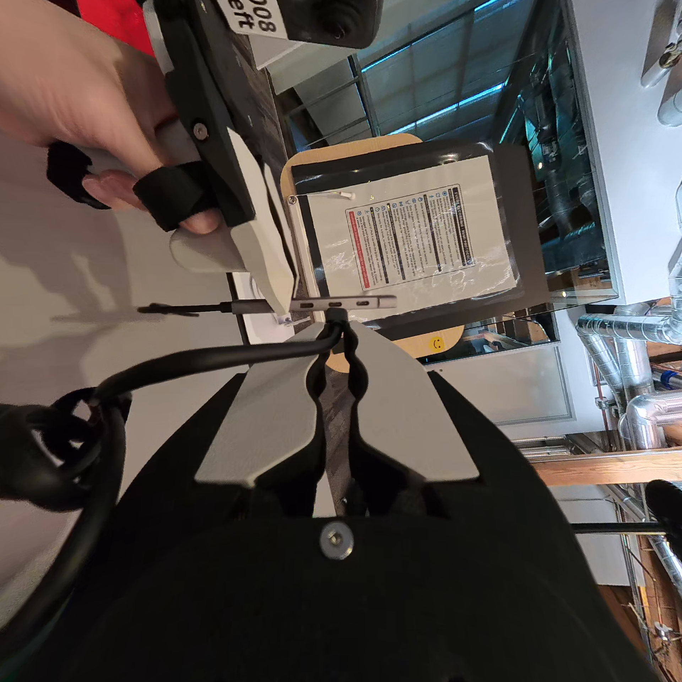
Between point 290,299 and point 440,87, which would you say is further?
point 440,87

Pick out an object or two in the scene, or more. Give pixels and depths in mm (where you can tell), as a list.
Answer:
- laminated sheet [406, 236]: 438 mm
- plug [335, 315]
- cable [184, 361]

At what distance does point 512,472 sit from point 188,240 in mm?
172

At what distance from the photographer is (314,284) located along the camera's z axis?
0.429 meters

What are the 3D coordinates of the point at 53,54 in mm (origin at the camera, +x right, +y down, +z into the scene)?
(-113, -113, 113)

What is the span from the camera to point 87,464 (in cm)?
6.9

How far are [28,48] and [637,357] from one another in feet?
12.541

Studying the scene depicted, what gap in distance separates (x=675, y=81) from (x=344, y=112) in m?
3.281

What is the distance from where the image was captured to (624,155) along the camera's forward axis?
207.4 cm

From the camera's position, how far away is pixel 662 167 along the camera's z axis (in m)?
2.022

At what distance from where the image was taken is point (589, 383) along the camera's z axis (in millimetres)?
3414

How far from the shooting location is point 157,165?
133 millimetres

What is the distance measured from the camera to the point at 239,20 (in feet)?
0.487

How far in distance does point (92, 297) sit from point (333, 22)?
11.31 inches

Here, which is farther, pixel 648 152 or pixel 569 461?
pixel 569 461

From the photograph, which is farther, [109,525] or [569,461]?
[569,461]

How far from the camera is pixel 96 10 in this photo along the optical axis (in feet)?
1.087

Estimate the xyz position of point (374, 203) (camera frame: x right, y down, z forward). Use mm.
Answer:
(51, -210, 434)
